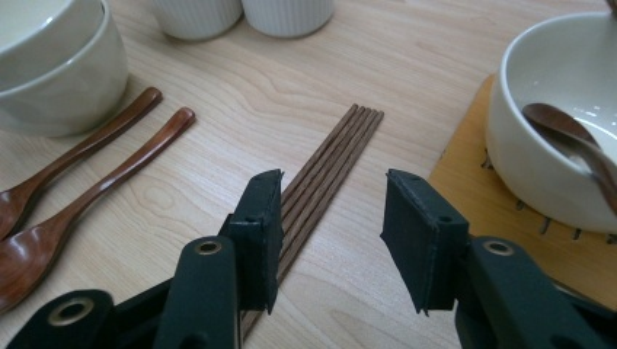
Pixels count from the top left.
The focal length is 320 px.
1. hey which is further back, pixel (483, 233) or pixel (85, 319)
pixel (483, 233)
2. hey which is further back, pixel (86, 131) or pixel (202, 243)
pixel (86, 131)
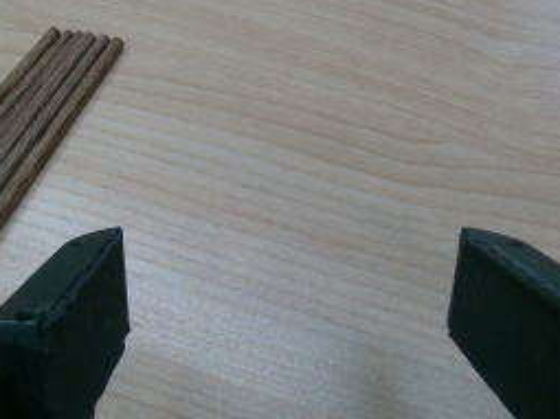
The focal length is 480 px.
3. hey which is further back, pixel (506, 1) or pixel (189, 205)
pixel (506, 1)
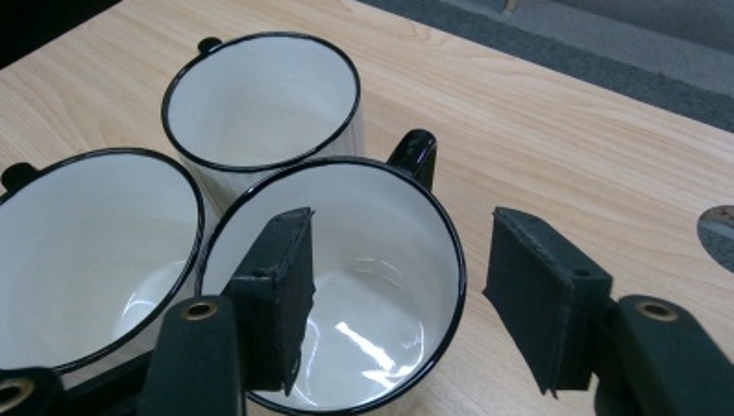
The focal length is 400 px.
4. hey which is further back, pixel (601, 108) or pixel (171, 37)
pixel (171, 37)
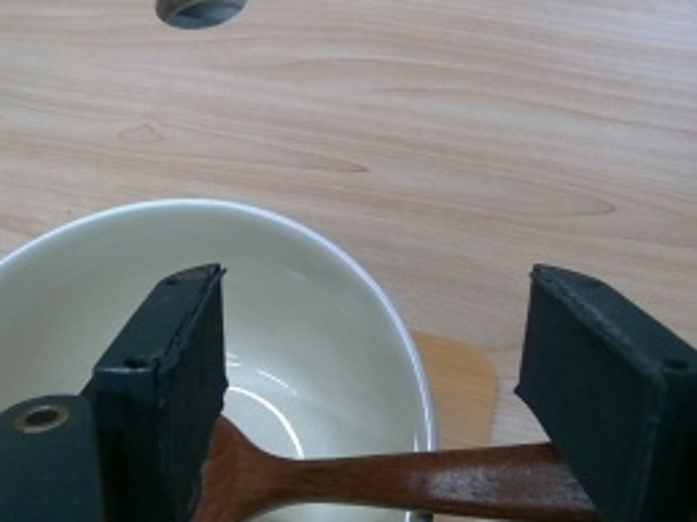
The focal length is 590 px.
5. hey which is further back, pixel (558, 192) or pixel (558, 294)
pixel (558, 192)
